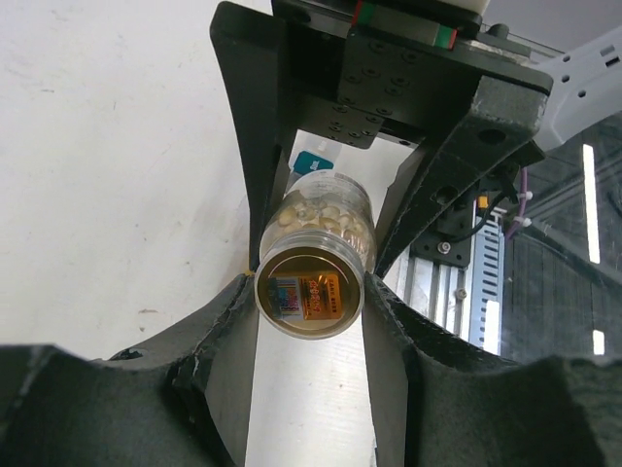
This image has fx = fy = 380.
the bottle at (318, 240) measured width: 4.6 cm.
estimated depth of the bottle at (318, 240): 13.4 cm.
